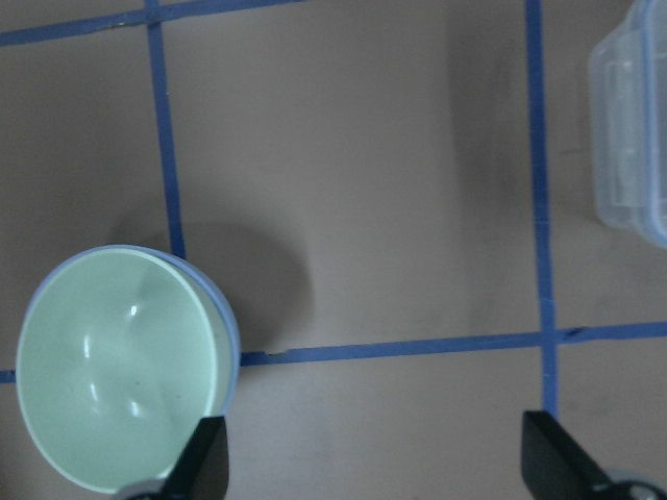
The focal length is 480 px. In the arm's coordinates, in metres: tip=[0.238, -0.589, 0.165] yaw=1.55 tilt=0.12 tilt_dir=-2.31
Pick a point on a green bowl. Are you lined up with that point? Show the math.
Green bowl: pixel (126, 359)
Spot straight below the gripper: (377, 327)
Gap right in the image ≈ -0.174 m
Gap up in the image ≈ -0.020 m
Image right, in the arm's axes = (cos(yaw), sin(yaw)) = (cos(1.55), sin(1.55)) = (0.021, 1.000)
Image up, in the arm's axes = (-sin(yaw), cos(yaw)) = (-1.000, 0.021)
Move = gap right × image right + gap up × image up = -0.174 × (0.021, 1.000) + (-0.020) × (-1.000, 0.021) = (0.016, -0.174) m
Target = tip + move = (0.238, -0.589) + (0.016, -0.174) = (0.254, -0.763) m
Distance to move = √(0.016² + (-0.174)²) = 0.175 m
Lined up (within 0.02 m)? 0.175 ≥ 0.02, so no
